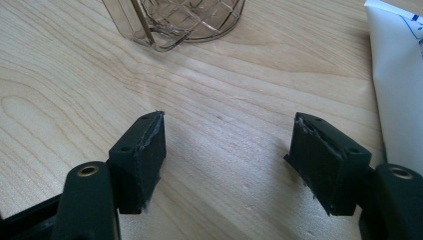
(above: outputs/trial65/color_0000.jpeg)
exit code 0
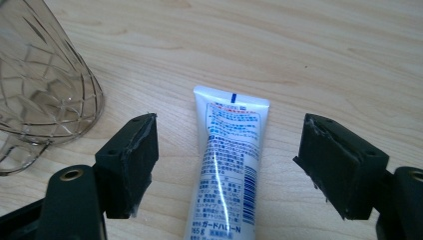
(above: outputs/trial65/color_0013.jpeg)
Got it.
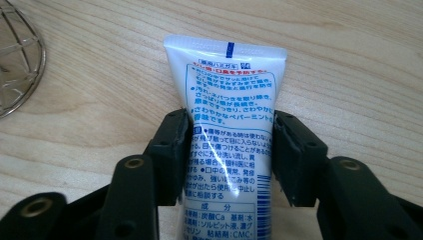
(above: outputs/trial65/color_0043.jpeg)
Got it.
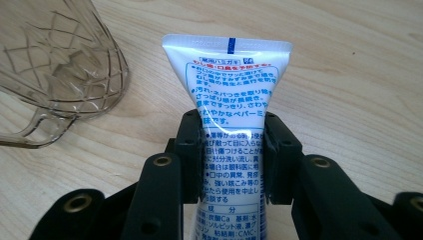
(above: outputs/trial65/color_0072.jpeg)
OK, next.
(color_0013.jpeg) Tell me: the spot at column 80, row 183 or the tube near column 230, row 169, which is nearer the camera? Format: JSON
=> {"estimate": "spot at column 80, row 183"}
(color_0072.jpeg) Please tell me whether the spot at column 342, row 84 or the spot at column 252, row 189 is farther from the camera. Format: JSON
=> {"estimate": "spot at column 342, row 84"}
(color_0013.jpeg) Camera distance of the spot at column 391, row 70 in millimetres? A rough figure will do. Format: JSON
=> {"estimate_mm": 202}
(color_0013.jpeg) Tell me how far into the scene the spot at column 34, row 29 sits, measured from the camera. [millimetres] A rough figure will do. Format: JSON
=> {"estimate_mm": 108}
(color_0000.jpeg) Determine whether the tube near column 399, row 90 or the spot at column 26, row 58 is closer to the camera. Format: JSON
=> {"estimate": "tube near column 399, row 90"}
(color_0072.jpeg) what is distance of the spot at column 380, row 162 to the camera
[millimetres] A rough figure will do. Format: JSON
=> {"estimate_mm": 147}
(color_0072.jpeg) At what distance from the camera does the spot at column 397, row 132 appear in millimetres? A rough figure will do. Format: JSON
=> {"estimate_mm": 154}
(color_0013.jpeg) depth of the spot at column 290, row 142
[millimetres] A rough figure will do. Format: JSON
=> {"estimate_mm": 169}
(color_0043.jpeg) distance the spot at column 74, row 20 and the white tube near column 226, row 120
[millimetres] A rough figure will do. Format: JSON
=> {"estimate_mm": 114}
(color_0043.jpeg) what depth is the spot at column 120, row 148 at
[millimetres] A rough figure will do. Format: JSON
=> {"estimate_mm": 111}
